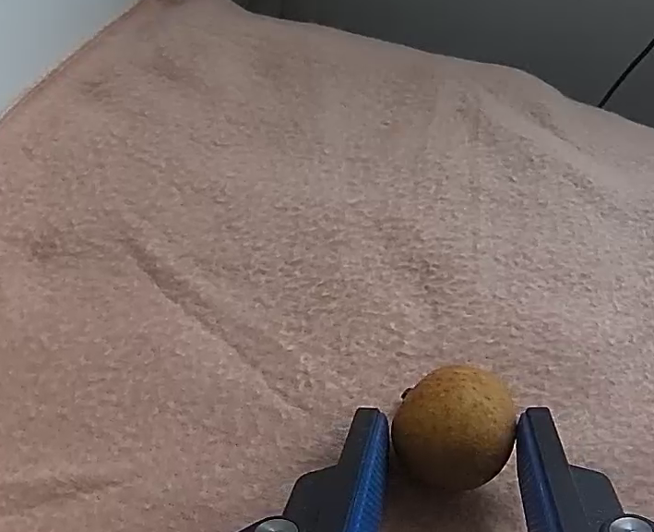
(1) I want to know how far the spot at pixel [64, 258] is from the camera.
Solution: Depth: 14.4 centimeters.
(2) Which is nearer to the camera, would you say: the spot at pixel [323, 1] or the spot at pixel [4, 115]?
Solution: The spot at pixel [4, 115] is nearer the lens.
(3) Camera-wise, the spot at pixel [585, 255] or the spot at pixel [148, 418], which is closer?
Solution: Pretty sure it's the spot at pixel [148, 418].
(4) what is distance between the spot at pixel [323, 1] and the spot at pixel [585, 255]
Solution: It's about 28.6 centimeters.
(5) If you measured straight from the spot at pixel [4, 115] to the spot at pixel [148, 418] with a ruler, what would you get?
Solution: It comes to 11.8 centimeters.
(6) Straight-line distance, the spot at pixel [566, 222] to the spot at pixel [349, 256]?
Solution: That's roughly 7.7 centimeters.
